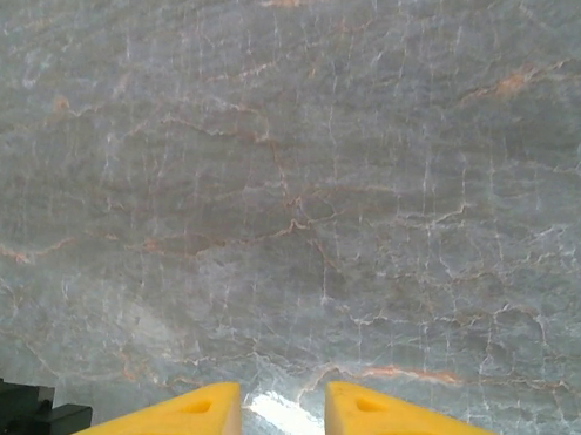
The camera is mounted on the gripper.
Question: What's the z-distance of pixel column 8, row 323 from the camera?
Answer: 419 mm or so.

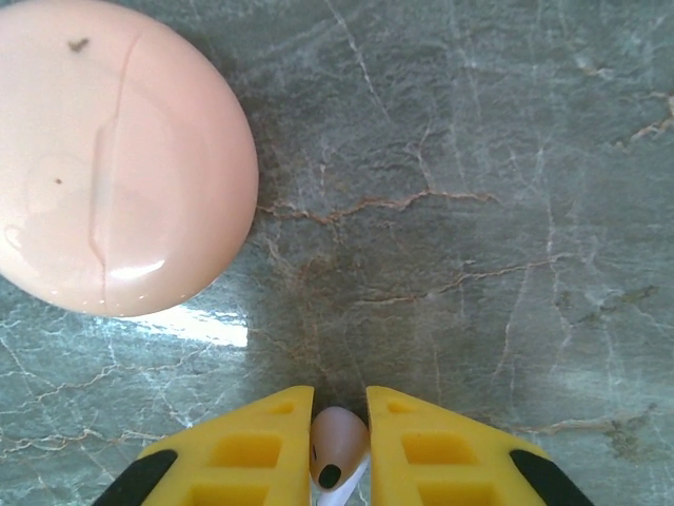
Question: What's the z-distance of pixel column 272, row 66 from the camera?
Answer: 71 mm or so.

